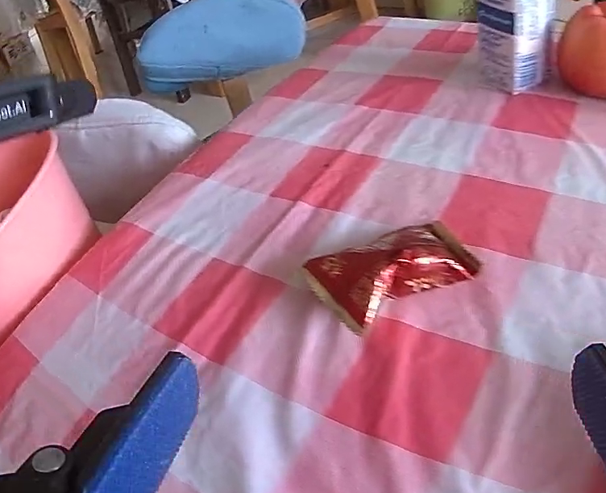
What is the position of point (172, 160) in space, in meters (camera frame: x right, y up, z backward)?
(-0.120, 0.075, -0.434)

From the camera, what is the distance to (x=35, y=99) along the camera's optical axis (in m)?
0.15

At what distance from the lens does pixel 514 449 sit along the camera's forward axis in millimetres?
166

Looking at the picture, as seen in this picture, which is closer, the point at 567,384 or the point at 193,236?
the point at 567,384

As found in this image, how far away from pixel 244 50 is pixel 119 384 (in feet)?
1.92

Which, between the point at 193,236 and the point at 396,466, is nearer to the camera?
the point at 396,466

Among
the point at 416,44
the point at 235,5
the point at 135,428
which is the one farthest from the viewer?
the point at 235,5

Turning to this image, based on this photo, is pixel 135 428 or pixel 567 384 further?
pixel 567 384

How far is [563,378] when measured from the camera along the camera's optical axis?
180 millimetres

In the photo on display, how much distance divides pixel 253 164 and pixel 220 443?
0.664 feet

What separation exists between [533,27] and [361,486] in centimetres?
31.3

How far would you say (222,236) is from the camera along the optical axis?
29.9 centimetres

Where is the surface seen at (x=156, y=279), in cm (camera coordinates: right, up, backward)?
(-8.7, -2.0, -28.5)

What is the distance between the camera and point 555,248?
8.99 inches

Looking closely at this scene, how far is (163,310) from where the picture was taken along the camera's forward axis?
265mm

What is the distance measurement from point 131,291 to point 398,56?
1.021ft

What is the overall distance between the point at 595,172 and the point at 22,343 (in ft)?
1.22

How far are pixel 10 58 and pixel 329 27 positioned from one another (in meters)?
2.56

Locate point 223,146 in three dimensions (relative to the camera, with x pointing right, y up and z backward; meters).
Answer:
(-0.062, 0.076, -0.372)

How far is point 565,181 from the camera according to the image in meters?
0.26

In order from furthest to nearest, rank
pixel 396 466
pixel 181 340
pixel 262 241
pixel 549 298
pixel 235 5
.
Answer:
pixel 235 5 → pixel 262 241 → pixel 181 340 → pixel 549 298 → pixel 396 466

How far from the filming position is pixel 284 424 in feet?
0.66

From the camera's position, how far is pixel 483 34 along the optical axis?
330 millimetres
